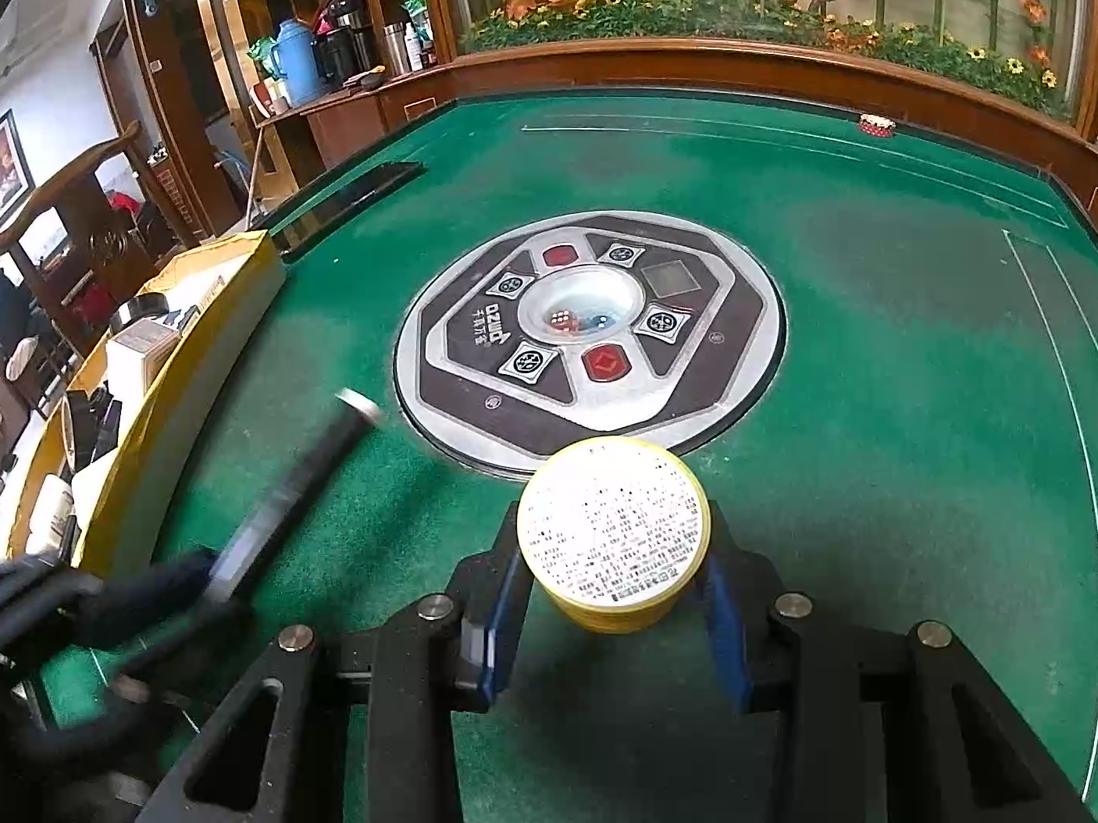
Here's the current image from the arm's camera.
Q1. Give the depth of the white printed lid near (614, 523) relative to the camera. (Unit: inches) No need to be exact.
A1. 4 in

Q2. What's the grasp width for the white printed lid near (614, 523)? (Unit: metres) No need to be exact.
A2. 0.04 m

